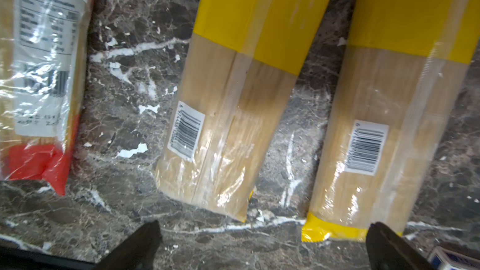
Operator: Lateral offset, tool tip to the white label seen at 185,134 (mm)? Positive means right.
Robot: -60
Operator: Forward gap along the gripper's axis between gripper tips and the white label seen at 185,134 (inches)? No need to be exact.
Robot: 3
